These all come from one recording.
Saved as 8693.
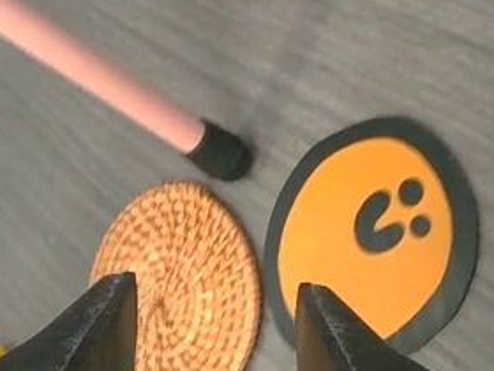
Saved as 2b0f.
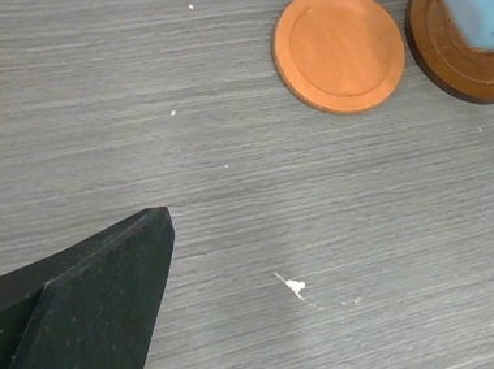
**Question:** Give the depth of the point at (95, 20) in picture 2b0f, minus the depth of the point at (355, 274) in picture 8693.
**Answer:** 3.6 inches

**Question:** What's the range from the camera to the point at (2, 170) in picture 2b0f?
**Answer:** 13.3 inches

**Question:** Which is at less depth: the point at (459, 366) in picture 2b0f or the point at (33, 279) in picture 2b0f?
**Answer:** the point at (33, 279) in picture 2b0f

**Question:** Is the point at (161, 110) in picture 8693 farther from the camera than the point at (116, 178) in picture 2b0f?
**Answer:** nope

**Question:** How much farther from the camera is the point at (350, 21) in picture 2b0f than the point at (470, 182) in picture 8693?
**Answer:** 4.7 inches

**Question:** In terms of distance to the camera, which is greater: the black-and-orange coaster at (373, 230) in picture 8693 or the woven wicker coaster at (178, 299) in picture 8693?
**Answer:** the woven wicker coaster

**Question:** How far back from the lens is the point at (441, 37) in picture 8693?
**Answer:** 10.4 inches

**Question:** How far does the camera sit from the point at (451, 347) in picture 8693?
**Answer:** 9.6 inches

